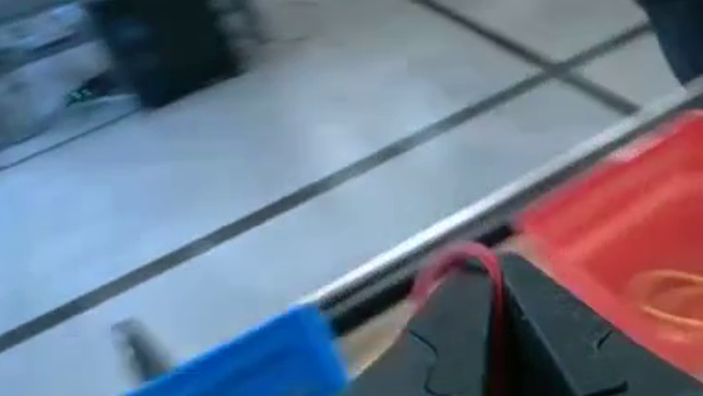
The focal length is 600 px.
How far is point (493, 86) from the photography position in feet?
7.48

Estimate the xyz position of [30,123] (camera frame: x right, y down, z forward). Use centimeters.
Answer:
(-149.9, -35.9, 306.0)

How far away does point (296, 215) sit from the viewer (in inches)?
77.83

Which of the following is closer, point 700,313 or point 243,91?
point 700,313

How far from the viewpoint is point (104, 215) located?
2.27 m

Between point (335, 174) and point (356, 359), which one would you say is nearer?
point (356, 359)

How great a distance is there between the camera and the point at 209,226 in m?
2.04

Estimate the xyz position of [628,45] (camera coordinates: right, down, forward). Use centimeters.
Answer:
(110.0, -60.9, 224.0)

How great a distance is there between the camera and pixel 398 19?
297.3 centimetres

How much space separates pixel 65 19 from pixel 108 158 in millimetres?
920

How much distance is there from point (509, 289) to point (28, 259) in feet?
7.74

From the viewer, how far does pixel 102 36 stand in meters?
2.66

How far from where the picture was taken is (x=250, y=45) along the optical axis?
316.2 centimetres

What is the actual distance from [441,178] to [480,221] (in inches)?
61.43

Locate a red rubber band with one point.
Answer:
[494,272]

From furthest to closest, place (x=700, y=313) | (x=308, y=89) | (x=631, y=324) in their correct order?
1. (x=308, y=89)
2. (x=700, y=313)
3. (x=631, y=324)

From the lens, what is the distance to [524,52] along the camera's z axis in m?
2.40

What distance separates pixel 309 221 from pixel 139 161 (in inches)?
36.81
